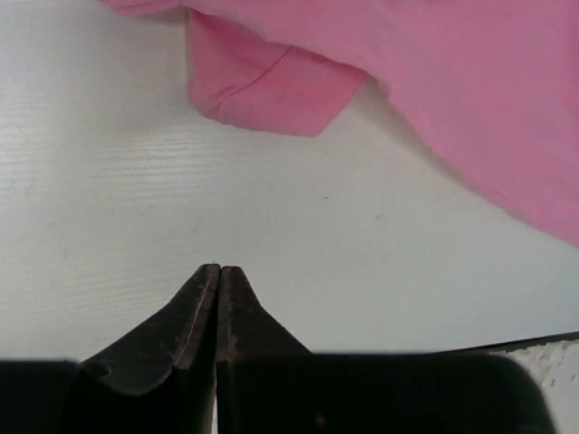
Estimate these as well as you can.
How distant is the point at [436, 283] from the point at [74, 294] in millimeters?
218

Point to a pink sleeve.
[265, 91]

Could you tell me how far apart the point at [218, 302] and the point at [405, 252] really are in millimeters?
219

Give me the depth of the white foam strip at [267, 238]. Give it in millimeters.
No white foam strip in view

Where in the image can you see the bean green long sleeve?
Not in the image

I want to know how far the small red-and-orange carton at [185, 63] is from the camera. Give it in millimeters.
Can't see any small red-and-orange carton

